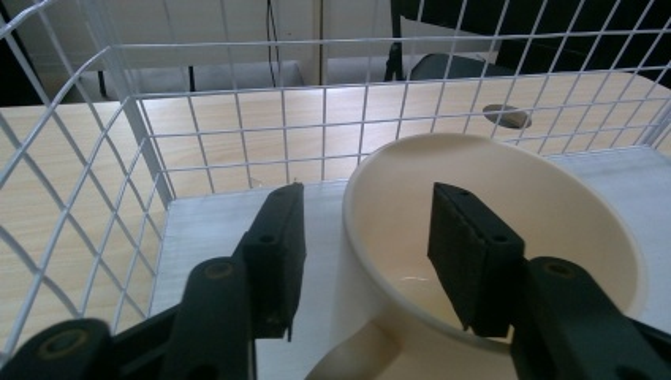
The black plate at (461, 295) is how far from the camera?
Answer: black plate not found
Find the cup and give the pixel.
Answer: (513, 208)
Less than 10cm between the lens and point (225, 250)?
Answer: no
